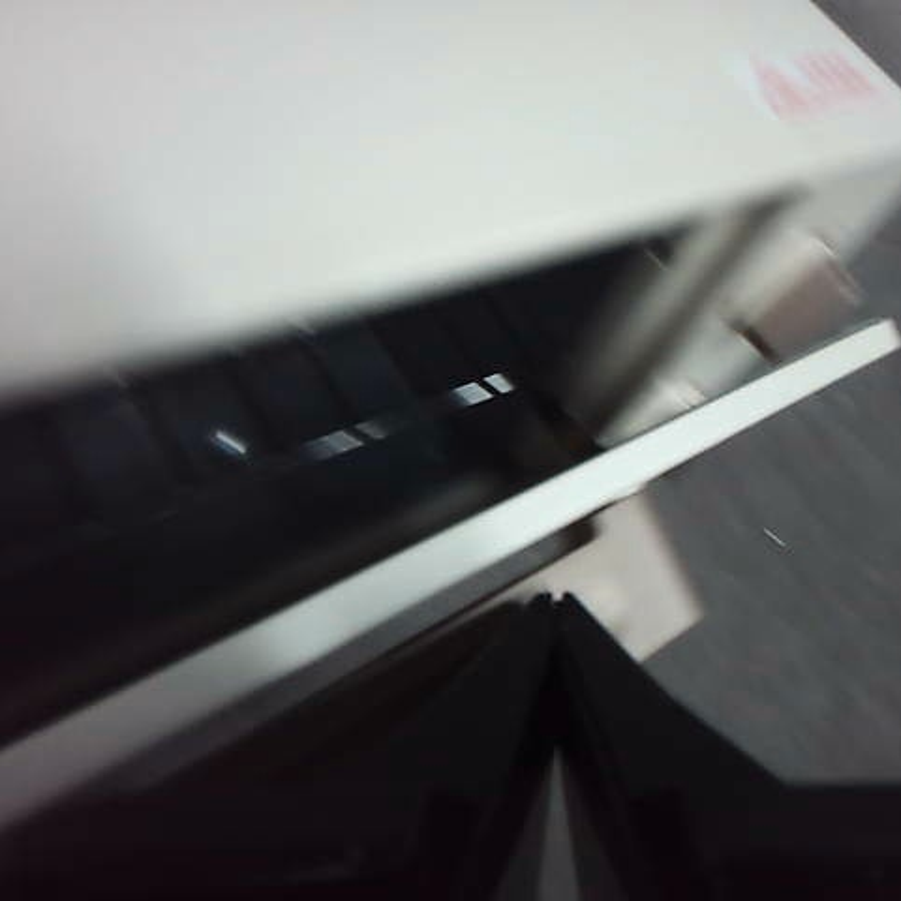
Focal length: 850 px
1. how far forward along the gripper's pointing direction is the oven seen at 408,171 relative to the finger tips
Give it in meters.
0.040 m or so.
2. Are the gripper and the oven seen at 408,171 aligned to within 0.03 m? True or false?
false
